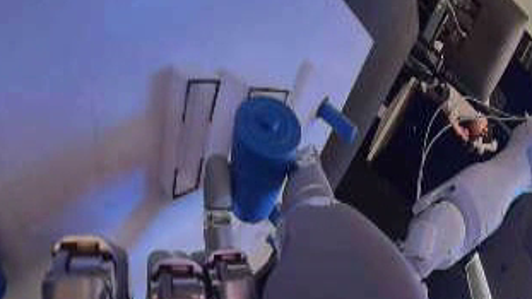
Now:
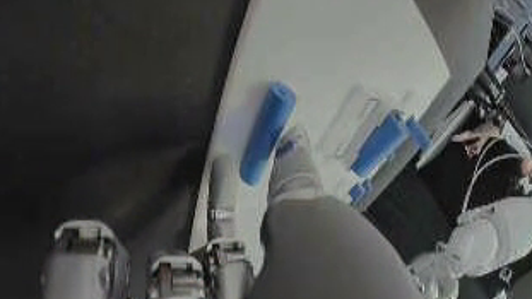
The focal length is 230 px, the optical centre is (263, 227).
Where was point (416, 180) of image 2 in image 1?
[365, 174]
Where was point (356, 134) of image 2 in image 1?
[201, 153]
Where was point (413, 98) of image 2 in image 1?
[318, 77]
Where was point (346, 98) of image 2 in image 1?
[156, 104]
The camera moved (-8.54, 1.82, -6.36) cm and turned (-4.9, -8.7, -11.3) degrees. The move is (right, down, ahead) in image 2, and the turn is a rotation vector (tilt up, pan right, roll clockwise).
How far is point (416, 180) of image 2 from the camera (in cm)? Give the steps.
Same point in image 1: (365, 174)
Lens distortion: too large to triangulate
Estimated depth ≈ 210.6 cm
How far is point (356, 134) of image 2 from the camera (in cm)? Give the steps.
Same point in image 1: (201, 153)
Lens distortion: too large to triangulate
Estimated depth ≈ 17.9 cm
